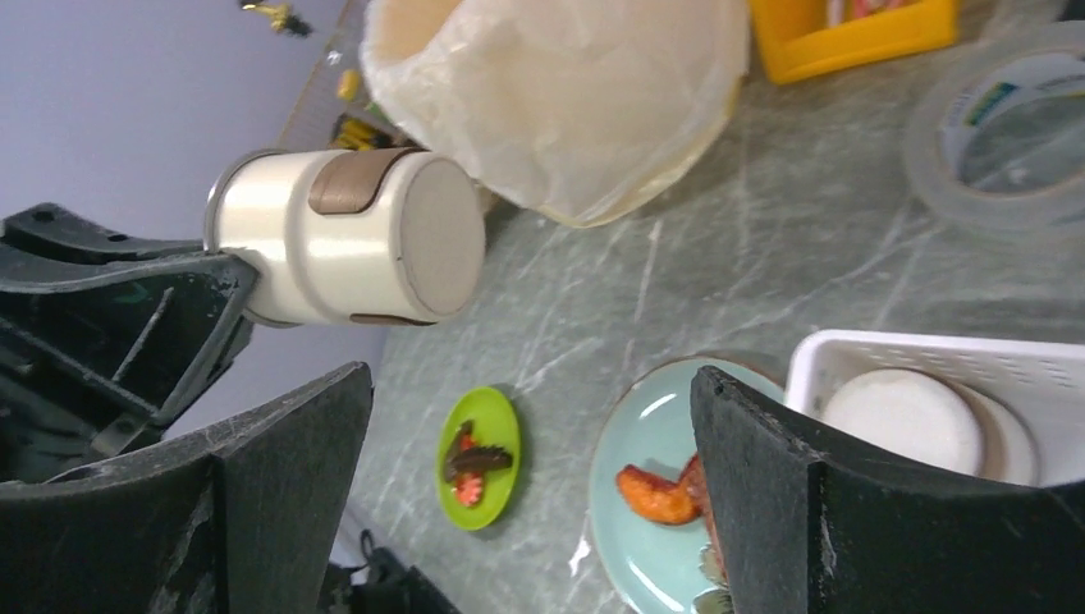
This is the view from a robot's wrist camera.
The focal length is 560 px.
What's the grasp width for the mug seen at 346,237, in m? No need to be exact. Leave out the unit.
0.07

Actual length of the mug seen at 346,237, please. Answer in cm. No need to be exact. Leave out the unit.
11

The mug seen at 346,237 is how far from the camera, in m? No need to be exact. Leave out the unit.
0.19

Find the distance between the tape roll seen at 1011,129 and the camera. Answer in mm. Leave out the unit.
323

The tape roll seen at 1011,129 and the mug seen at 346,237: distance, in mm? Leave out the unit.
375

